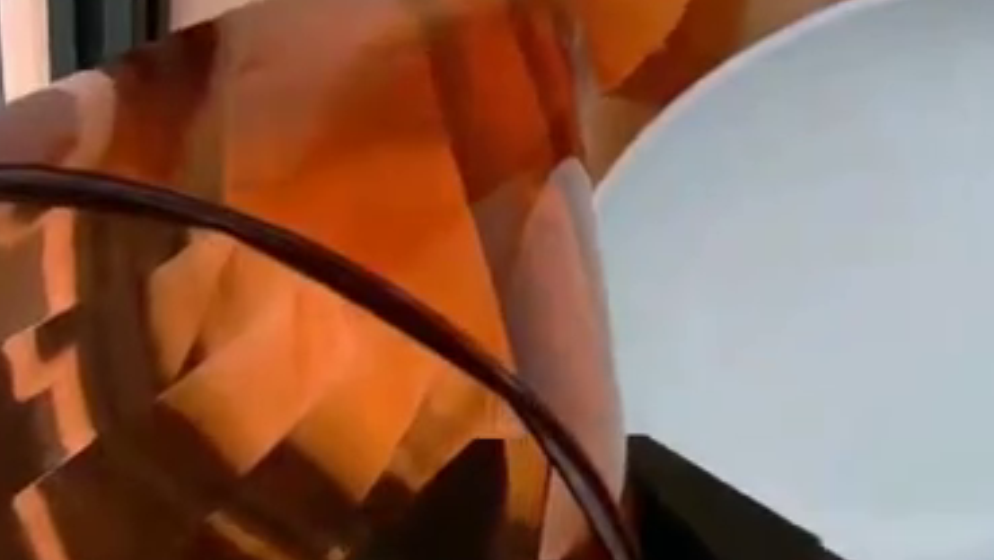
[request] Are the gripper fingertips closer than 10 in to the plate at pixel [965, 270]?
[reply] yes
